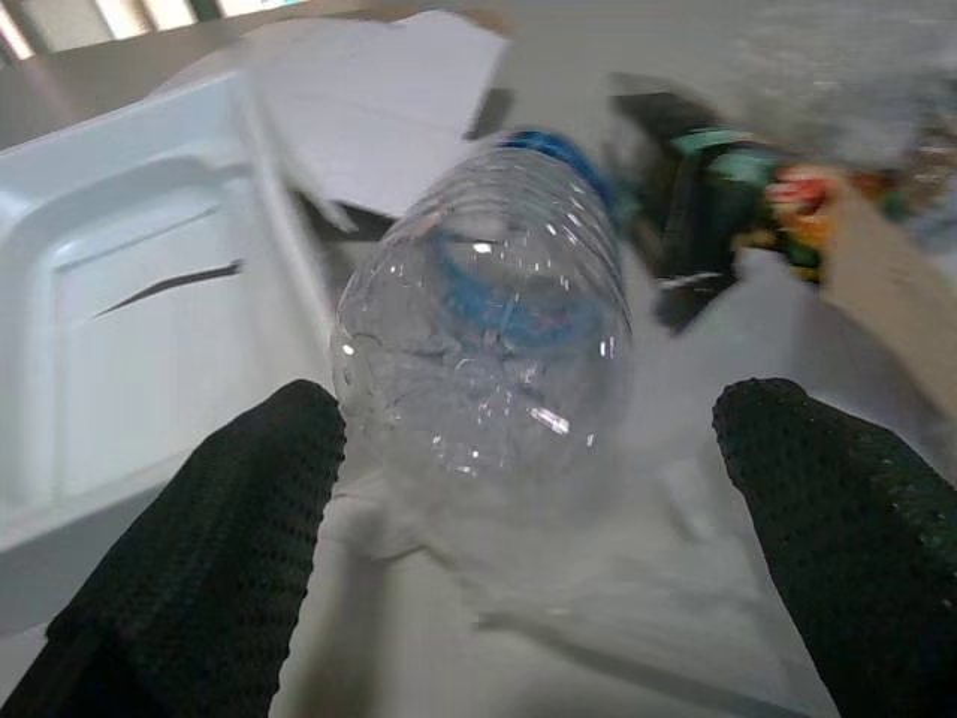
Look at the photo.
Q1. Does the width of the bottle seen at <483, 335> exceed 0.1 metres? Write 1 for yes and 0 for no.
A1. 0

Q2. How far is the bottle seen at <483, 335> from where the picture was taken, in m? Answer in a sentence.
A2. The bottle seen at <483, 335> lies at roughly 0.112 metres from the camera.

